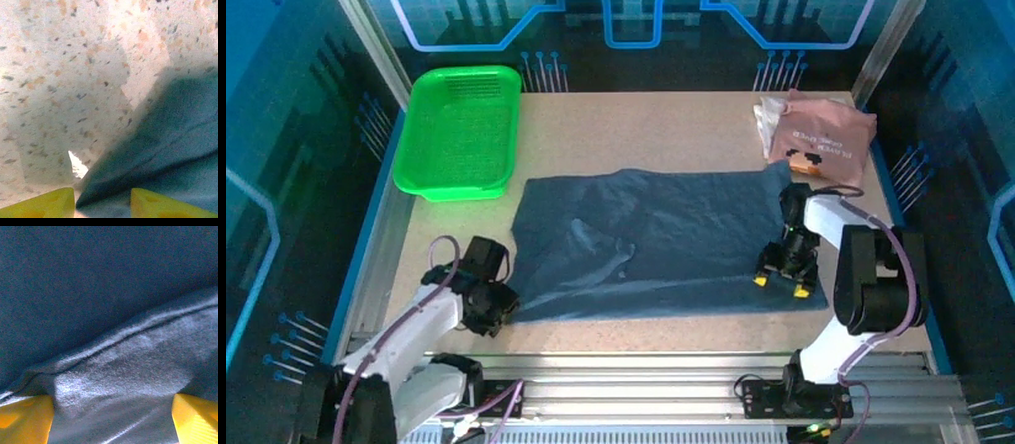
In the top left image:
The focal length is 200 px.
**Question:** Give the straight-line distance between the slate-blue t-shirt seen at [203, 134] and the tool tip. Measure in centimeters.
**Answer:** approx. 5.5 centimeters

